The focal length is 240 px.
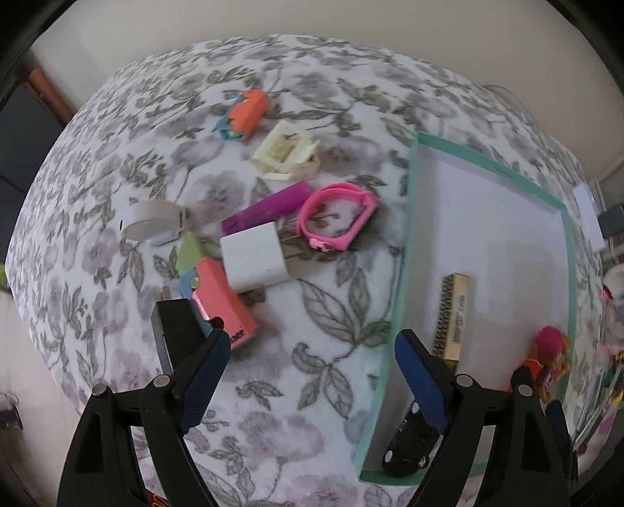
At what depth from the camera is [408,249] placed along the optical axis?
0.158 meters

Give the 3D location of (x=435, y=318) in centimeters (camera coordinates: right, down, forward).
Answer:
(9.9, 4.0, 17.0)

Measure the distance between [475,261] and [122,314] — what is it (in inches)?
13.30

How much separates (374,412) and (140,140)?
40.2cm

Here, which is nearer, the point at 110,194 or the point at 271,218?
the point at 271,218

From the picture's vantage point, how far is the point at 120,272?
0.623 ft

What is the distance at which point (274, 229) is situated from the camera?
0.546 ft

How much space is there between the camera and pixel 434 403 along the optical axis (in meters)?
0.066

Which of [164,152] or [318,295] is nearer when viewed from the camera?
[318,295]

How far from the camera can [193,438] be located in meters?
0.152

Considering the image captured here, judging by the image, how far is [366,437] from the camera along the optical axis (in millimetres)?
134

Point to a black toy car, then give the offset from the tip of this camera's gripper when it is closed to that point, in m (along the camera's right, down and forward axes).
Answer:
[410, 449], offset (0.069, 0.091, -0.010)

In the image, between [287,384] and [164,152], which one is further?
[164,152]

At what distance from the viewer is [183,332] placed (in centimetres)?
14.2

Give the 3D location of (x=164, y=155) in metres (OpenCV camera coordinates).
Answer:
(-0.173, -0.133, 0.222)

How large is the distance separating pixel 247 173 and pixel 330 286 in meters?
0.131

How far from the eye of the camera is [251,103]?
0.680 ft

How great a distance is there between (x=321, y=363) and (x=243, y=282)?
3.23 inches
